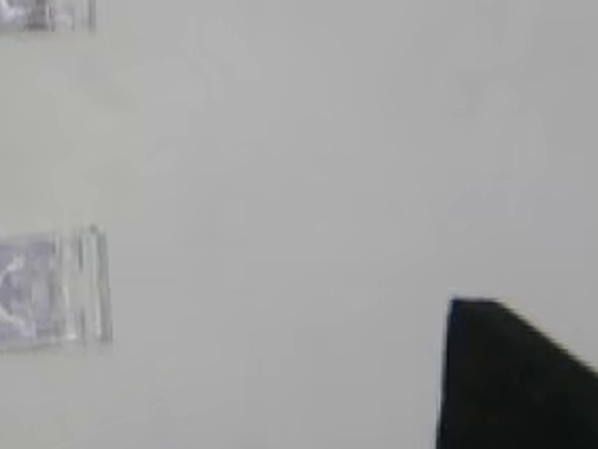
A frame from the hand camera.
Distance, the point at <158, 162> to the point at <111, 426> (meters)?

0.093

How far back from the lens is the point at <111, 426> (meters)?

0.320

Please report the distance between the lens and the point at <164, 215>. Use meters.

0.352

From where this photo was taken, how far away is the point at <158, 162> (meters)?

0.361

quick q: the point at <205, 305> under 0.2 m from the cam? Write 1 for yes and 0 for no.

0

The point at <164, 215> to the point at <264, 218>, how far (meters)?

0.034

